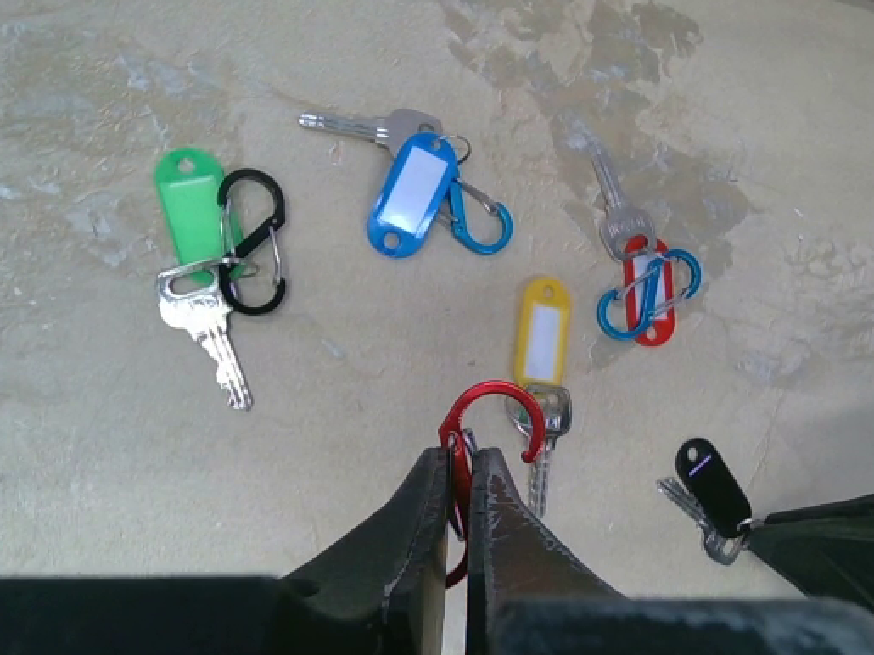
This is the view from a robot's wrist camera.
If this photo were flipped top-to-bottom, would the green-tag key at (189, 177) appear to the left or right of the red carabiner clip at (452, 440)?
left
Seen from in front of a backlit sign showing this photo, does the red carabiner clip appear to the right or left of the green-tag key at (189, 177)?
right
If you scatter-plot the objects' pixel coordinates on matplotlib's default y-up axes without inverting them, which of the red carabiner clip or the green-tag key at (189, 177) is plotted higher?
the red carabiner clip
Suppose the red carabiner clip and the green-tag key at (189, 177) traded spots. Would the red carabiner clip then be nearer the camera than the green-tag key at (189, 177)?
no
